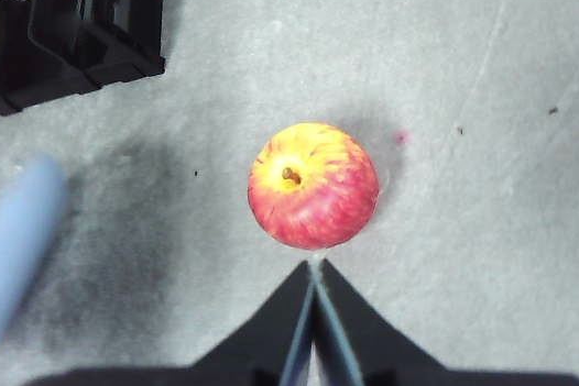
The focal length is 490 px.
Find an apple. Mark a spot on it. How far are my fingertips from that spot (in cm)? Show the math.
Where the fingertips would meet: at (316, 272), depth ≈ 13.4 cm
Apple: at (314, 183), depth ≈ 27.0 cm
Ahead = object depth − fingertip depth = 27.0 − 13.4 = 13.6 cm
Right of the fingertips ≈ -0.1 cm
Down from the fingertips ≈ -2.2 cm
Total distance = √(ahead² + right² + down²) = √(13.6² + (-0.1)² + (-2.2)²) = 13.8 cm
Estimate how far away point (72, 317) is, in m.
0.391
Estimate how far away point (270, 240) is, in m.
0.345
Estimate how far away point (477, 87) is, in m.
0.317
